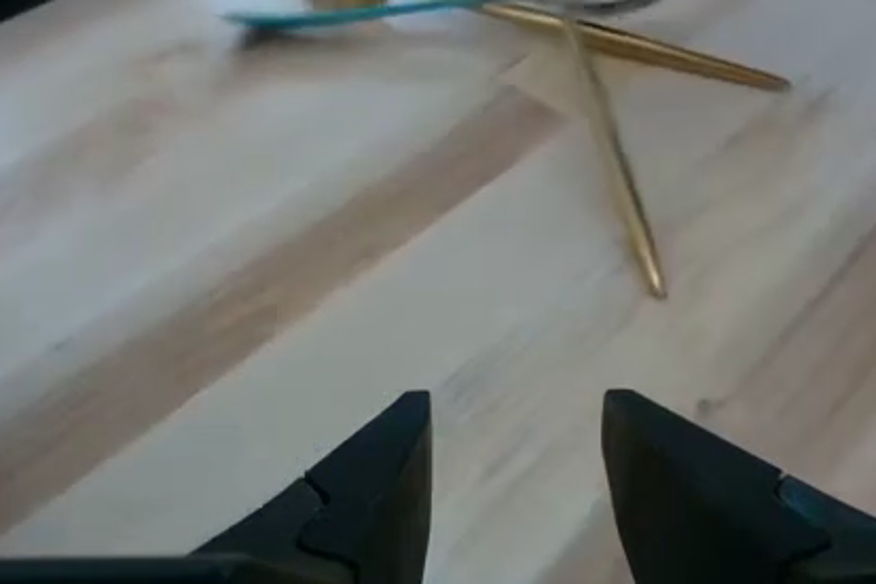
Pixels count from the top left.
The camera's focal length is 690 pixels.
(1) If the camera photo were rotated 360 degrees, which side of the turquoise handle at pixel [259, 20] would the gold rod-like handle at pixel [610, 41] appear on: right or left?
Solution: Right.
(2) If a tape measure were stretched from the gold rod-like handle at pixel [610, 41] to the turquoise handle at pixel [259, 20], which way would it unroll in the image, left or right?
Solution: Left.
